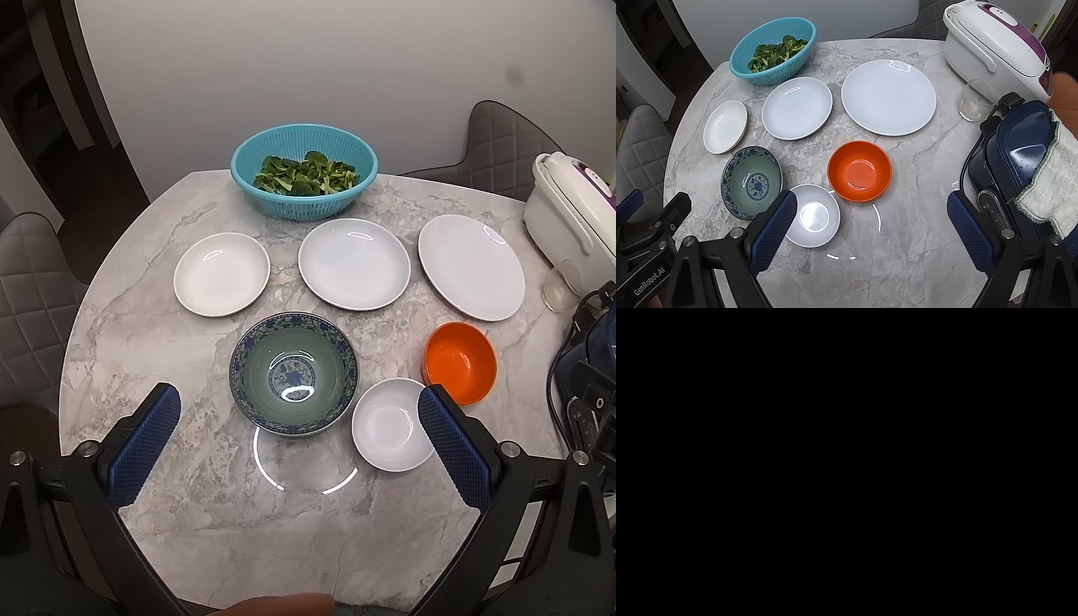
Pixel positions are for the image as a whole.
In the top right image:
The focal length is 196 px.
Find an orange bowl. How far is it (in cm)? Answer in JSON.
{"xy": [860, 170], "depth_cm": 37.9}
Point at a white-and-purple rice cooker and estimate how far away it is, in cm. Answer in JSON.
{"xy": [996, 50], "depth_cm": 33.0}
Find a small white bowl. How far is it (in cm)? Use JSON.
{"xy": [813, 215], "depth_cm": 34.4}
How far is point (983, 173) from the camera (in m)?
0.310
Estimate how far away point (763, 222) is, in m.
0.077
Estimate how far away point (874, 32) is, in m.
1.073
